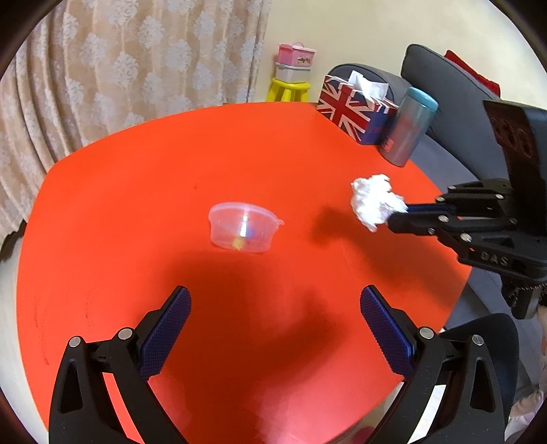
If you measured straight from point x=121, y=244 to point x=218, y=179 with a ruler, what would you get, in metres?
0.14 m
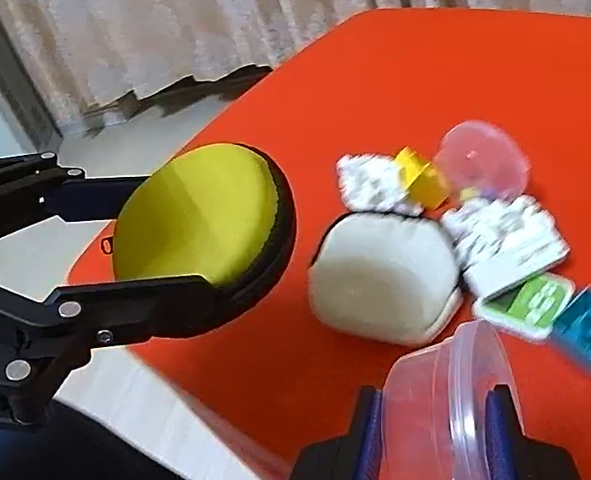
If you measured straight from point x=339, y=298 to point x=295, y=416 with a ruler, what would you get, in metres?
0.07 m
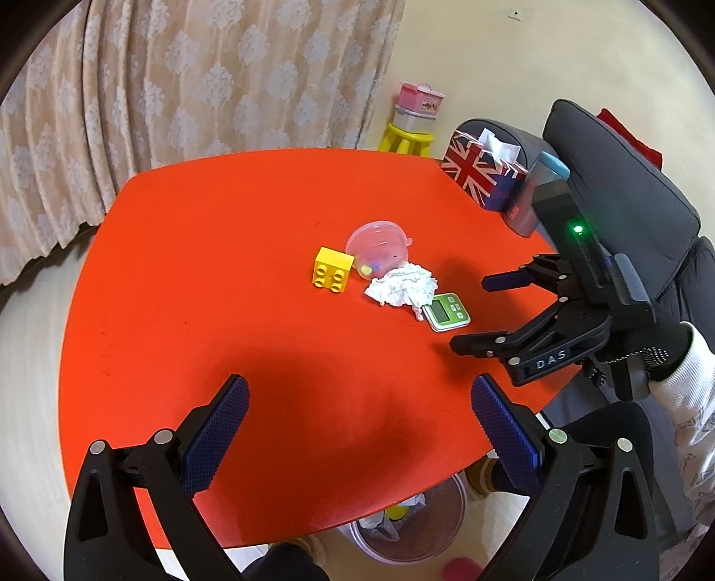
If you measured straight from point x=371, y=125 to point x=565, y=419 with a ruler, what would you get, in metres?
1.66 m
